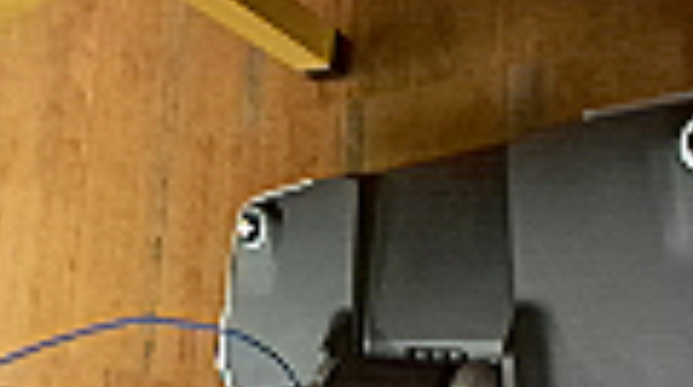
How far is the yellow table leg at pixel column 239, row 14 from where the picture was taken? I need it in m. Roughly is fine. 0.84 m.
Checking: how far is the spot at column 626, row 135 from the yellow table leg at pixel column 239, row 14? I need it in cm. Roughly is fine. 58 cm.
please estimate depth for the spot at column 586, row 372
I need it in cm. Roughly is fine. 47 cm.
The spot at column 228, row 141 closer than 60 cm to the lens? No.
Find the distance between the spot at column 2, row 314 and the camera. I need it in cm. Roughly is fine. 188 cm.
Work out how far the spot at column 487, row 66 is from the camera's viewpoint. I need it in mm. 898 mm.
